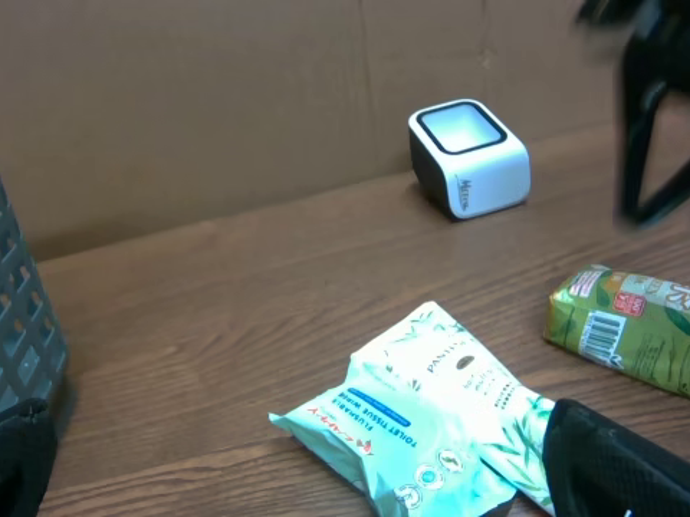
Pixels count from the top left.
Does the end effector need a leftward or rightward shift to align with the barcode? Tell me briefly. The barcode? right.
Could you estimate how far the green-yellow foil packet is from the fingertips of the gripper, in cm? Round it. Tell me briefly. Looks like 27 centimeters.
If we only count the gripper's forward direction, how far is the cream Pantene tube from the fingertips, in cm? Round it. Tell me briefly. Close to 17 centimeters.
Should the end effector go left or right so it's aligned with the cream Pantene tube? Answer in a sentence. That's right.
